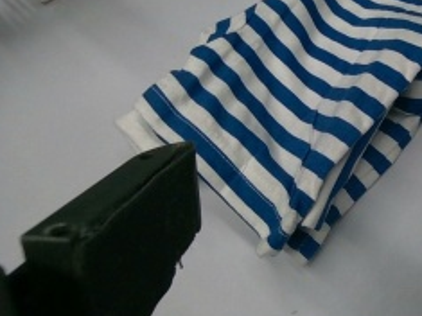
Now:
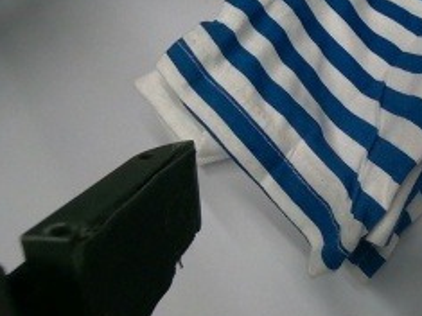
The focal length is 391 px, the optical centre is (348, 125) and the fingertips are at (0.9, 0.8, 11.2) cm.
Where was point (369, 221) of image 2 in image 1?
[301, 209]
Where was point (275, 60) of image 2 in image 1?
[231, 97]
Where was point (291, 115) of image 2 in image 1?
[244, 139]
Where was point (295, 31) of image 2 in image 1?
[246, 75]
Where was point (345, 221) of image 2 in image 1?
[285, 213]
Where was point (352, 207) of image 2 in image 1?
[290, 201]
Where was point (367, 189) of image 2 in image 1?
[300, 186]
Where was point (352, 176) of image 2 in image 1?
[291, 180]
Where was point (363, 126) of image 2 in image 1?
[300, 144]
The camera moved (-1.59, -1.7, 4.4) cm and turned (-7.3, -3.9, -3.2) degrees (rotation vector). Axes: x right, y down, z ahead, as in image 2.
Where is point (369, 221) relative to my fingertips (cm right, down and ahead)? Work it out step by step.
Same point in image 1: (301, 209)
Lens distortion: small
Corrected for the turn = (301, 209) rotated by (7.3, 3.9, 3.2) degrees = (325, 156)
Shift in y = 156 - 221 = -65 px
Pixels from centre = 156 - 125 = 31 px
Depth = (focal length * move down - pixels from centre * move ahead) / shift = (391 * (-1.7) - 31 * 4.4) / (-65) = (-664.7 - 136.4) / (-65) = -801.1 / (-65) = 12.3 cm
Right of the camera = (x - centre x) * depth / focal length = (369 - 348) * 12.3 / 391 = 0.7 cm
Down from the camera = (y - centre y) * depth / focal length = (221 - 125) * 12.3 / 391 = 3.0 cm
Offset = (right, down, depth) - fingertips = (0.7, 3.0, 12.3) - (0.9, 0.8, 11.2) = (-0.2, 2.2, 1.1) cm
Between the fingers? no
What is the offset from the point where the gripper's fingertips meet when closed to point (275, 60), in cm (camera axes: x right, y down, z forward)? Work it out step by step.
Same point in image 1: (231, 97)
Lens distortion: small
Corrected for the turn = (231, 97) rotated by (7.3, 3.9, 3.2) degrees = (261, 41)
Shift in y = 41 - 60 = -19 px
Pixels from centre = 41 - 125 = -84 px
Depth = (focal length * move down - pixels from centre * move ahead) / shift = (391 * (-1.7) - (-84) * 4.4) / (-19) = (-664.7 - (-369.6)) / (-19) = -295.1 / (-19) = 15.5 cm
Right of the camera = (x - centre x) * depth / focal length = (275 - 348) * 15.5 / 391 = -2.9 cm
Down from the camera = (y - centre y) * depth / focal length = (60 - 125) * 15.5 / 391 = -2.6 cm
Offset = (right, down, depth) - fingertips = (-2.9, -2.6, 15.5) - (0.9, 0.8, 11.2) = (-3.8, -3.4, 4.3) cm
Between the fingers? no
